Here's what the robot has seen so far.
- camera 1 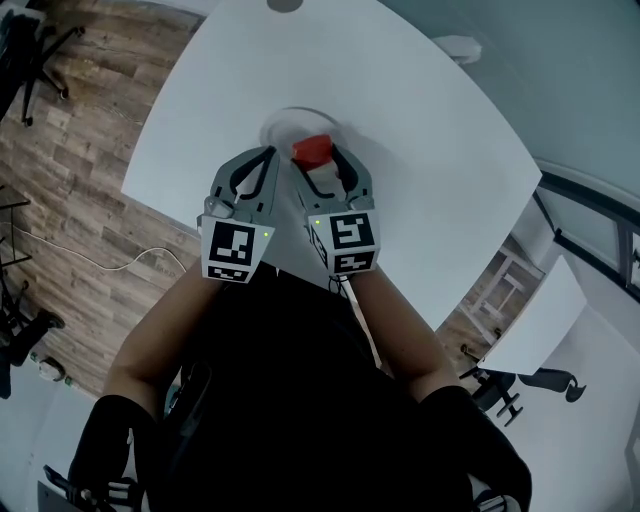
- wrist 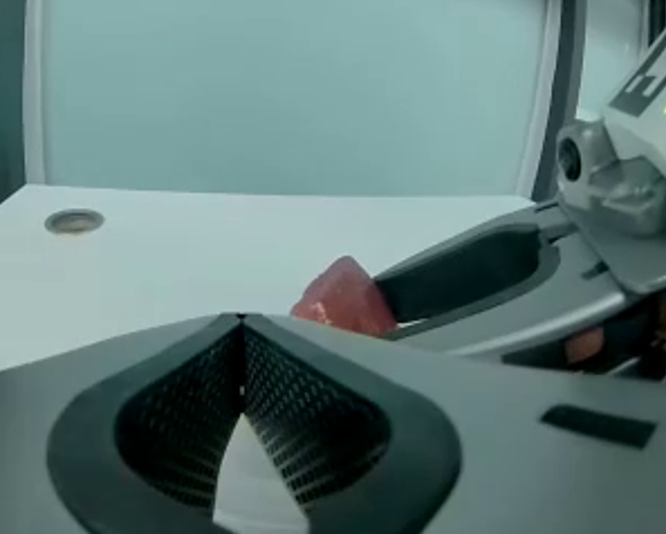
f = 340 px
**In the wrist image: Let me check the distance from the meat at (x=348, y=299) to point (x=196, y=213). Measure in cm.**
30.2 centimeters.

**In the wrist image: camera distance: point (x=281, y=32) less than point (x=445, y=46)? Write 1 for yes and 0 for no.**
1

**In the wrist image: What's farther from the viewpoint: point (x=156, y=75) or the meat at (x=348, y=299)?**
Point (x=156, y=75).

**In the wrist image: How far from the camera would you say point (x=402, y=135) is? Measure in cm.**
92.2 centimeters.

